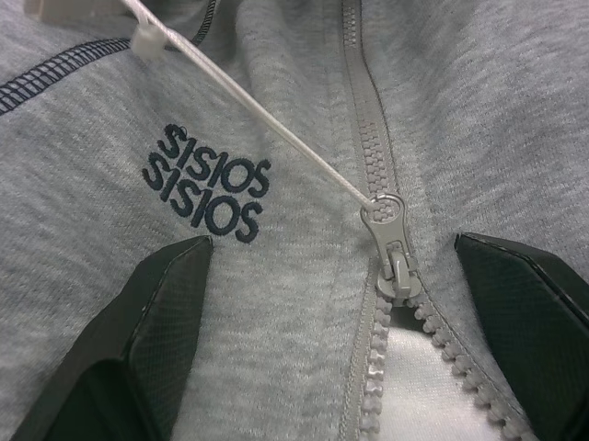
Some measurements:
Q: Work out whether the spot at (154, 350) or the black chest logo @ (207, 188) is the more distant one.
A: The black chest logo @ (207, 188).
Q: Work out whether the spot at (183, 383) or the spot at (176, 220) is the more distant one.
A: The spot at (176, 220).
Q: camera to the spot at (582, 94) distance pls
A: 9.4 cm.
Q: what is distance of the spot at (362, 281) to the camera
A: 9.7 cm.
